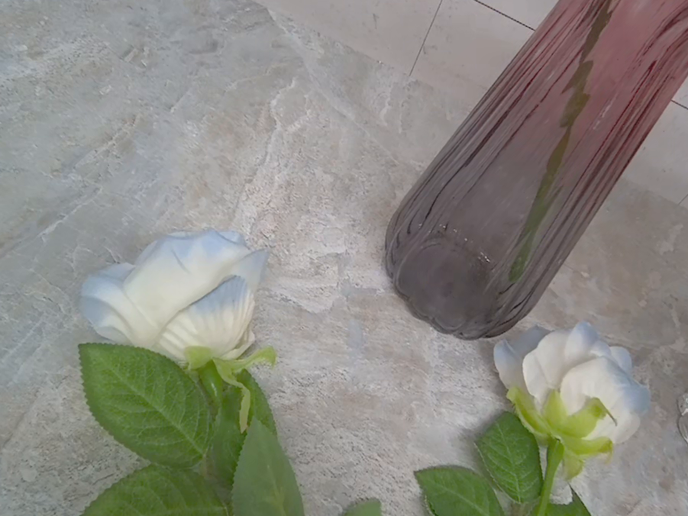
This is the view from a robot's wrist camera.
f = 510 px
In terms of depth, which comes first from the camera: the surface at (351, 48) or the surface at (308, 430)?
surface at (308, 430)
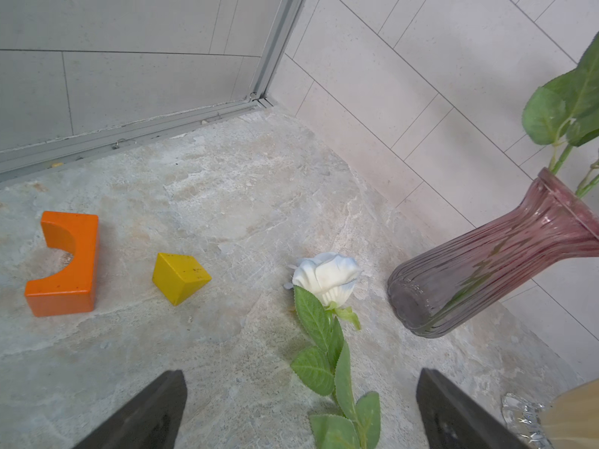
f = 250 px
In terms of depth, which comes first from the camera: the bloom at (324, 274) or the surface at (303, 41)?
bloom at (324, 274)
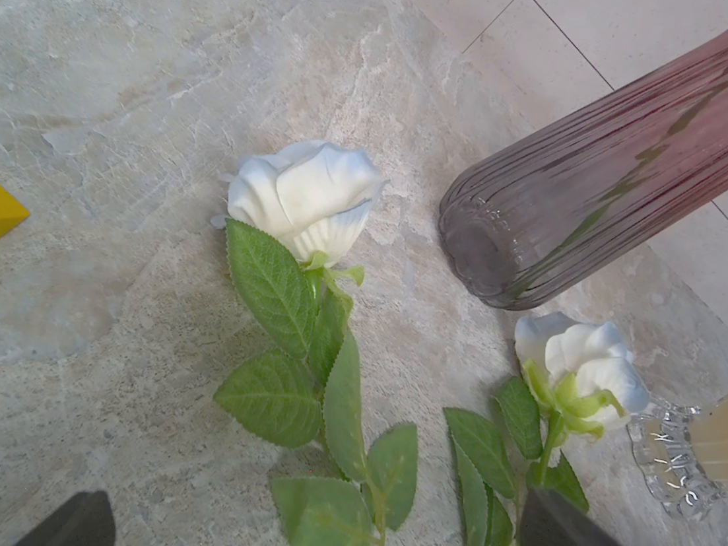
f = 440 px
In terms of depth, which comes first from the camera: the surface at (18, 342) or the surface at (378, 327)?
surface at (18, 342)
